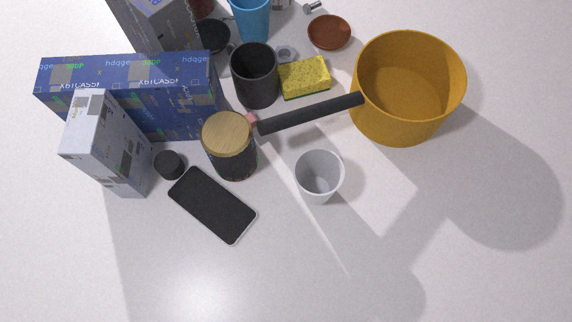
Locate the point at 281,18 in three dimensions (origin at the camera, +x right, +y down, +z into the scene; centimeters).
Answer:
(-0.8, -28.4, 73.4)

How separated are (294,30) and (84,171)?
0.456 meters

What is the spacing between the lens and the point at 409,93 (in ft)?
2.155

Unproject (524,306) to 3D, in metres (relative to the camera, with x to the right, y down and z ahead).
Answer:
(0.338, 0.206, 0.523)

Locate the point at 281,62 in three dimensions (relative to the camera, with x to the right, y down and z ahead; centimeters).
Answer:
(-0.8, -17.7, 66.8)

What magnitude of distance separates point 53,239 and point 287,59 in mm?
483

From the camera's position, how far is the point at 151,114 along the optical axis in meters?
0.545

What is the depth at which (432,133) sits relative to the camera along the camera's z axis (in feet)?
1.990

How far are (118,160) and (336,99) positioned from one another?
31.6cm

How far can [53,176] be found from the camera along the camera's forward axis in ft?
2.007

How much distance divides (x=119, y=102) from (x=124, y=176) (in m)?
0.103

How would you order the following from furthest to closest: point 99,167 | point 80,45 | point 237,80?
point 80,45
point 237,80
point 99,167

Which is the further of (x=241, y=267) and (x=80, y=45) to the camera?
(x=80, y=45)

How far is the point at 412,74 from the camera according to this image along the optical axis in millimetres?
673

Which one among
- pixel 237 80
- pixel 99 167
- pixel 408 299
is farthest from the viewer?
pixel 237 80

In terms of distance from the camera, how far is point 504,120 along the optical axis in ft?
2.092

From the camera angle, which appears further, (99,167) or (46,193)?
(46,193)

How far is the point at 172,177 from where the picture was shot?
592 mm

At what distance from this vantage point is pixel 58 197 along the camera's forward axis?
59.7 centimetres

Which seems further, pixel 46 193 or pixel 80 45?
pixel 80 45

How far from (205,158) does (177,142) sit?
0.188ft

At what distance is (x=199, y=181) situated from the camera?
1.952ft

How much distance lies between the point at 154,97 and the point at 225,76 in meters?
0.201
